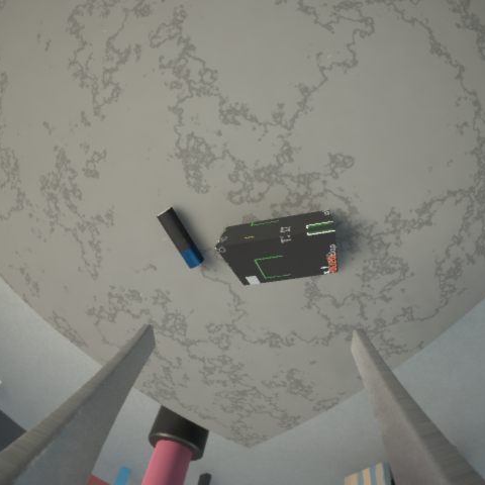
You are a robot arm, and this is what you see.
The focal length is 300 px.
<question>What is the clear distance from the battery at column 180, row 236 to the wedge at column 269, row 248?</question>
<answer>24 millimetres.</answer>
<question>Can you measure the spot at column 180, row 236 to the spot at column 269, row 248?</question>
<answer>72 millimetres.</answer>
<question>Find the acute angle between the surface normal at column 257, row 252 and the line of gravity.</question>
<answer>34°.</answer>
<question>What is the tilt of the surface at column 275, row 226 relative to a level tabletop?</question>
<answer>90°.</answer>
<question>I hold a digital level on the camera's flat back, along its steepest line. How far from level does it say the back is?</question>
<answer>27°.</answer>
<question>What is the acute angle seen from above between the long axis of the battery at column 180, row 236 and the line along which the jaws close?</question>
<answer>63°.</answer>
